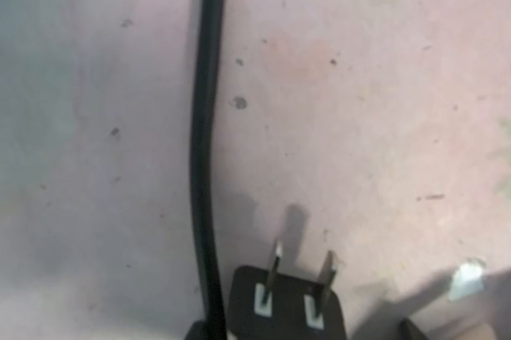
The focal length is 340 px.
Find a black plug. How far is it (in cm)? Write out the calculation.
Pixel: (285, 322)
Edge pixels: (231, 331), (343, 320)
Size in the image = √((343 - 231)² + (331 - 320)²) = 113 px
Real size ≈ 2.7 cm
Distance = focal length · real size / size in the image = 340 · 2.7 / 113 = 8.1 cm
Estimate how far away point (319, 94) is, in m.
0.075
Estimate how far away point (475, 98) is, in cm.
7.4
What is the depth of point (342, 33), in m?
0.071
